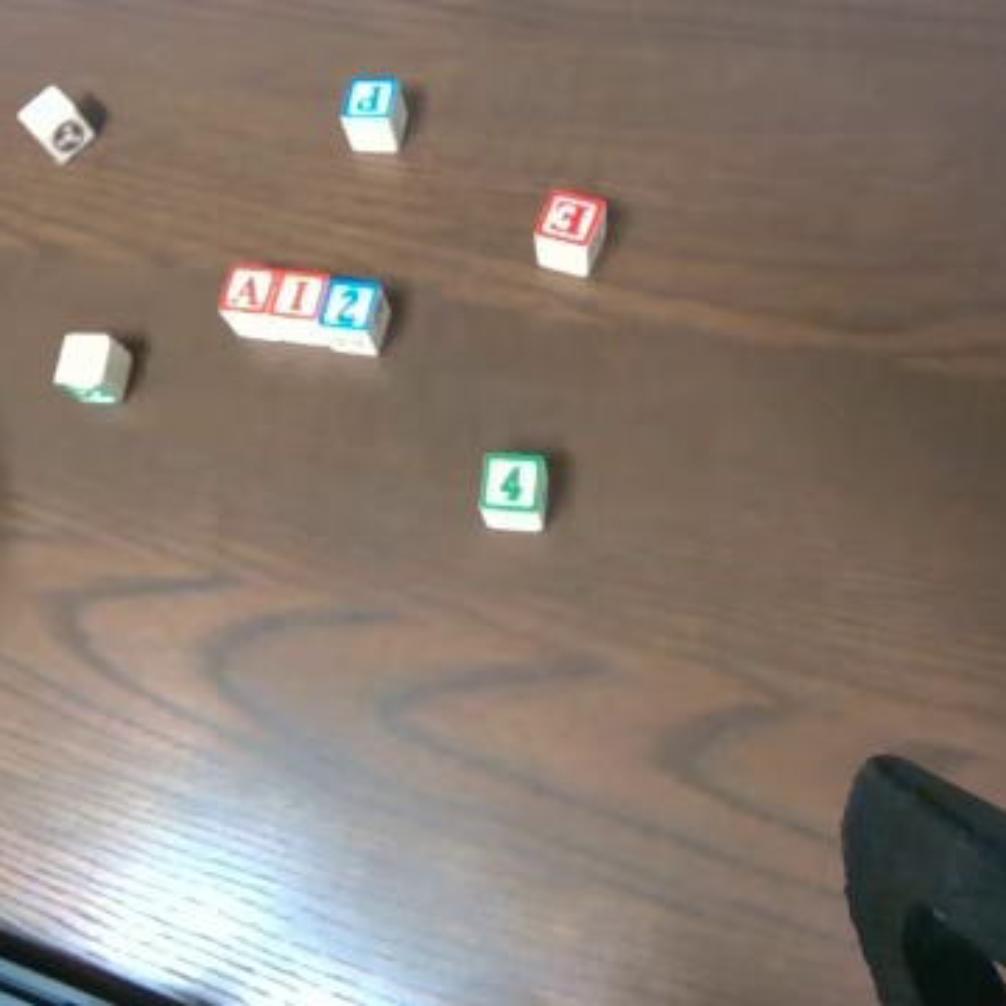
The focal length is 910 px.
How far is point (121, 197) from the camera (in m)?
0.592
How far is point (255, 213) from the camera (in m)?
0.564
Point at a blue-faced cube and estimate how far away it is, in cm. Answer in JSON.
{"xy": [356, 308], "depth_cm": 49.0}
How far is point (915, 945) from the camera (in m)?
0.081
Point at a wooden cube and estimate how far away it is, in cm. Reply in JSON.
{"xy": [51, 115], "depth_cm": 58.8}
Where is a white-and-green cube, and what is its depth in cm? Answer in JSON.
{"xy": [512, 504], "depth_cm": 43.8}
